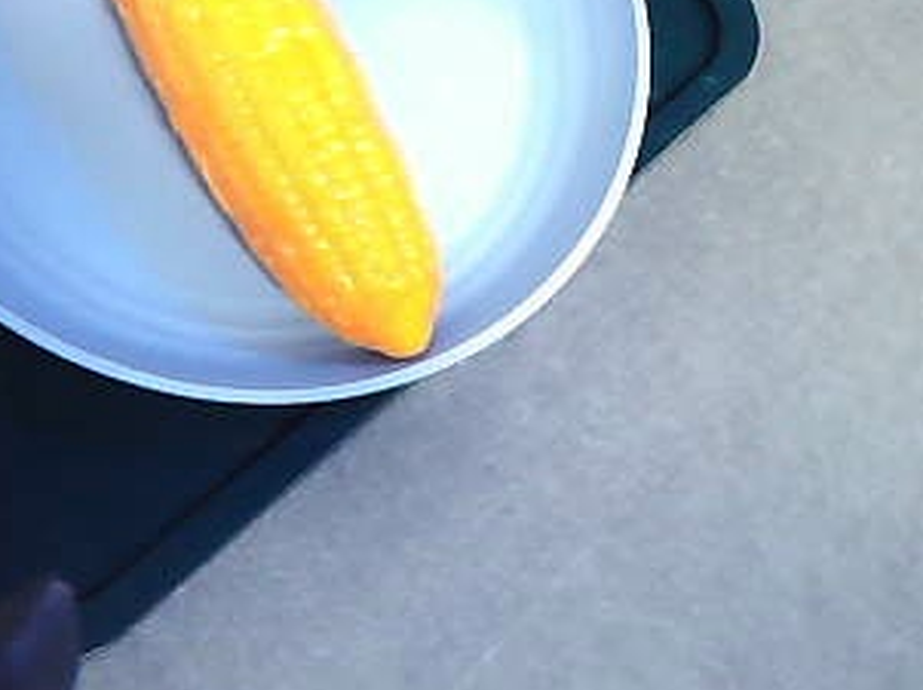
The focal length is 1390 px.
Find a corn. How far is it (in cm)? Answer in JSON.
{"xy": [262, 81], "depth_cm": 32.5}
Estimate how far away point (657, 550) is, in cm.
36.3
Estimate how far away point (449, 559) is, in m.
0.349
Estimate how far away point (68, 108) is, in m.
0.354
